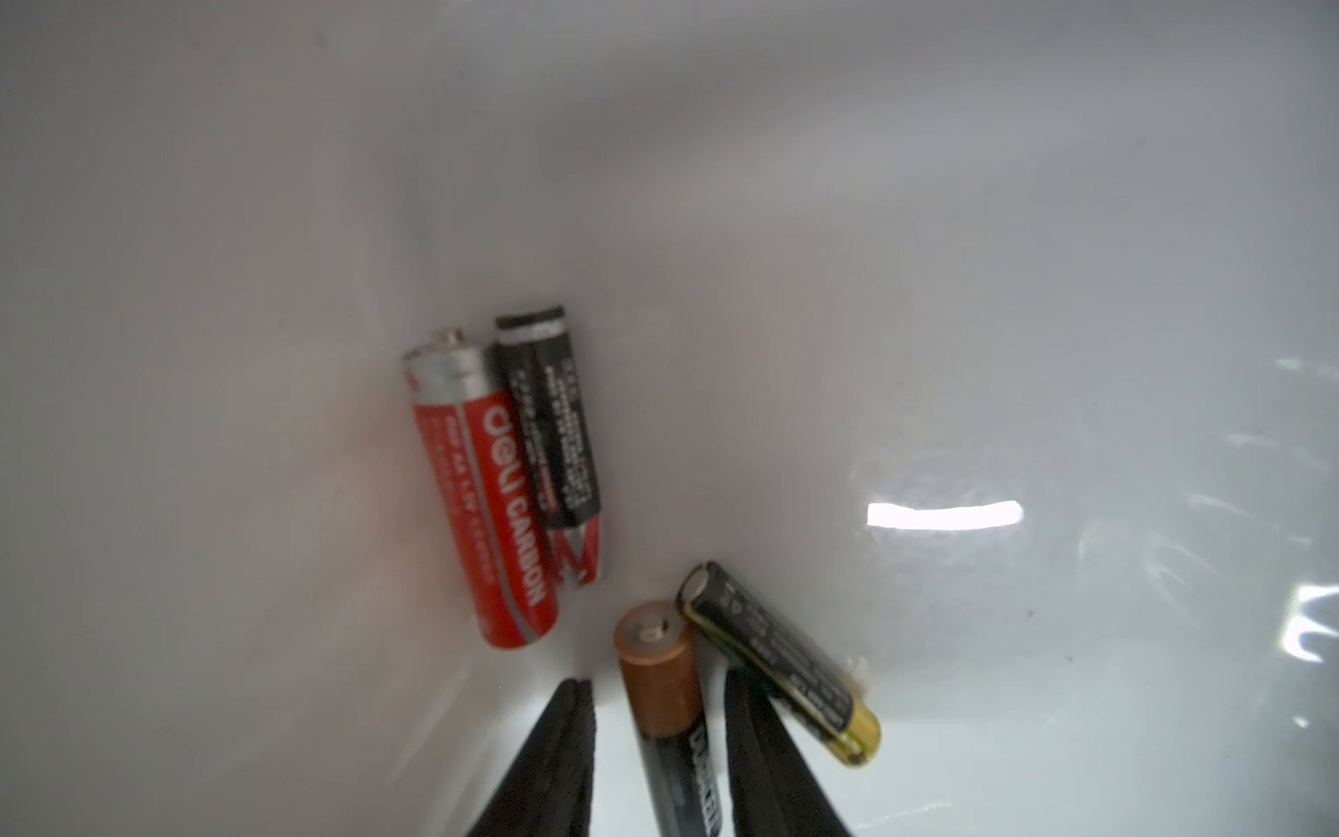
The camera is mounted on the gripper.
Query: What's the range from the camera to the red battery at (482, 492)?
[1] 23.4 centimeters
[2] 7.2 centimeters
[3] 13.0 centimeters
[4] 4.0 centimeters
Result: [2]
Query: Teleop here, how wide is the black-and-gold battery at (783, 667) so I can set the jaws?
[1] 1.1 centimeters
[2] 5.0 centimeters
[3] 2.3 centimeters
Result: [1]
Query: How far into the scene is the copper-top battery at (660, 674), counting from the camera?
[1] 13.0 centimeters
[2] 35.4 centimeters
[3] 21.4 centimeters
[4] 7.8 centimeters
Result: [4]
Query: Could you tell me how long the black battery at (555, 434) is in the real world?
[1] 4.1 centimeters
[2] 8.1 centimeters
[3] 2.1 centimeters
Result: [1]
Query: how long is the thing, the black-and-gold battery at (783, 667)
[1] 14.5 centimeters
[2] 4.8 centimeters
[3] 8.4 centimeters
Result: [2]
